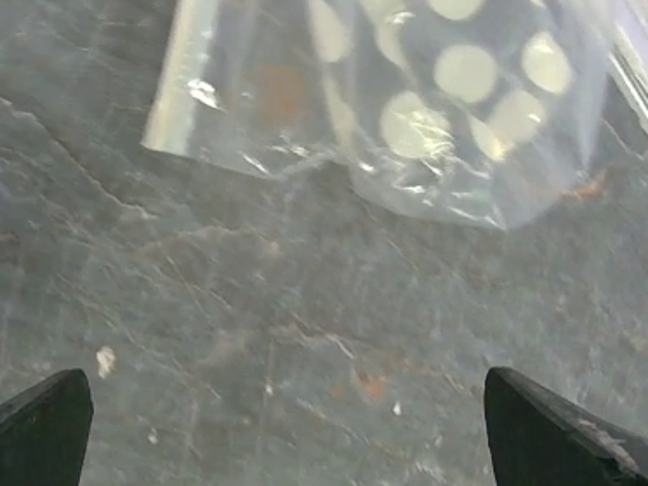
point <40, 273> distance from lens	23.0 cm.
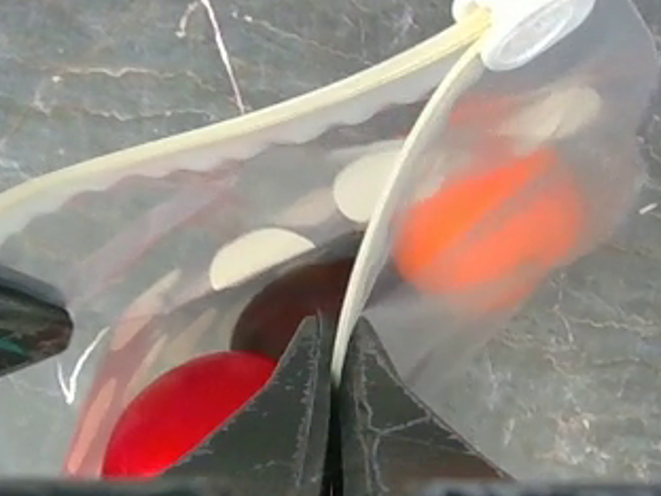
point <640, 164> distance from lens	36.1 cm.
